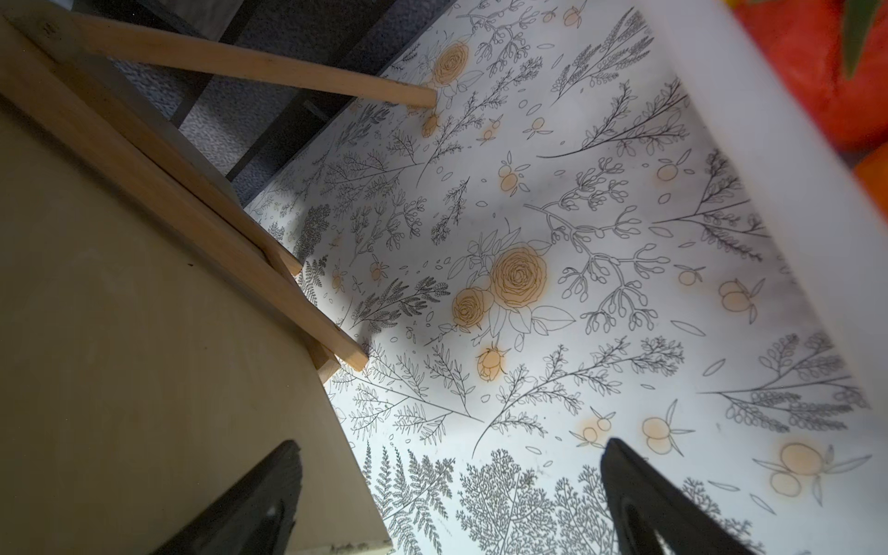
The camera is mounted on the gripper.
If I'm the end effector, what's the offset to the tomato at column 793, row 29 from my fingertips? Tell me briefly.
Travel 10.5 centimetres right, 11.0 centimetres up and 5.5 centimetres forward.
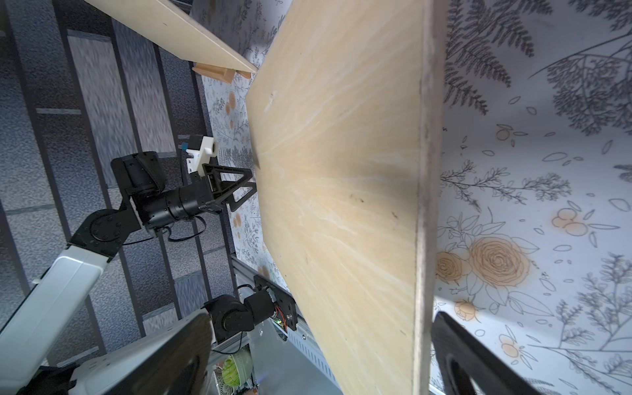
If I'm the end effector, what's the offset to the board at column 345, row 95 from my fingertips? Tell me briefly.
Travel 1.2 centimetres right, 8.2 centimetres up and 6.0 centimetres forward.
